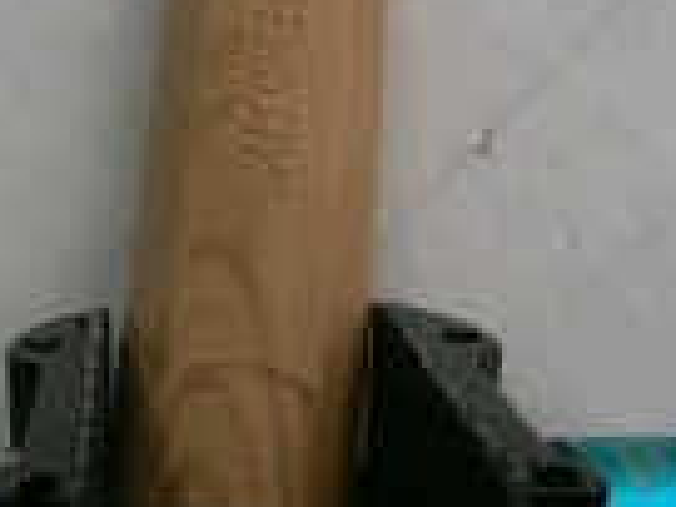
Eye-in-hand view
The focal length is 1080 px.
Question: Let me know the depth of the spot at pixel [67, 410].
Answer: Estimated at 3.0 in.

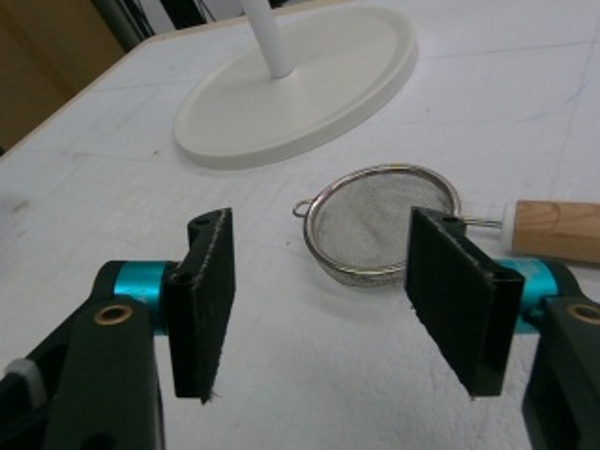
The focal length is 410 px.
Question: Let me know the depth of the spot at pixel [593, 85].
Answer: Estimated at 8.3 in.

